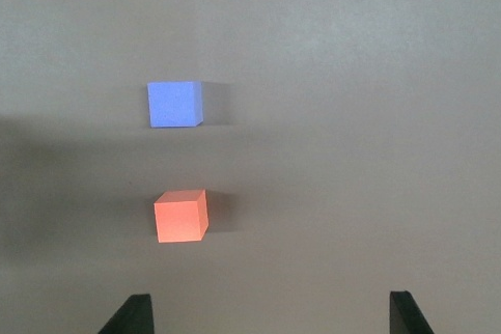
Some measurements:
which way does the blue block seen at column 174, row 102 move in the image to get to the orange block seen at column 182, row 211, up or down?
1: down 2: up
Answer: 1
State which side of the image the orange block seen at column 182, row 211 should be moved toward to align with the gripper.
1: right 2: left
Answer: 1
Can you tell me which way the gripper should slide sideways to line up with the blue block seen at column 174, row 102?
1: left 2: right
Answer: 1
